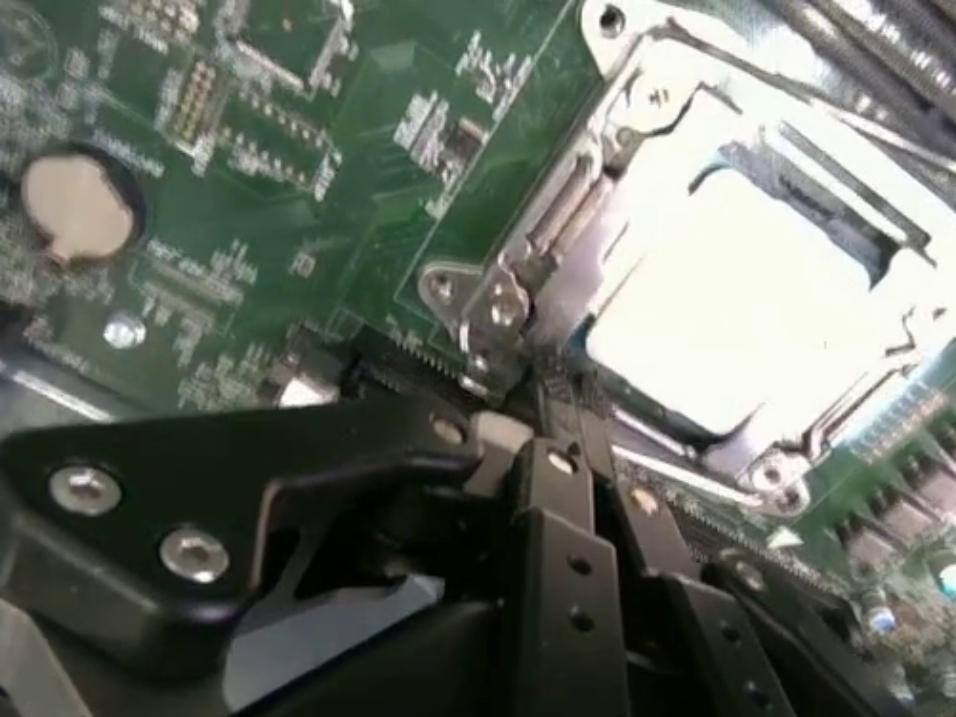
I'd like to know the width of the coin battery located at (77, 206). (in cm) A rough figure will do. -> 2 cm.
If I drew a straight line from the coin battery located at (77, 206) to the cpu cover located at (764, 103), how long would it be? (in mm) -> 126 mm.
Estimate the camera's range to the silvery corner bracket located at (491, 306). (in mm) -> 147 mm.
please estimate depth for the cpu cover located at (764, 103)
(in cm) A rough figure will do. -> 13 cm.
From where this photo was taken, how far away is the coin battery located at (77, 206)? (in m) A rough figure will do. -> 0.14 m.
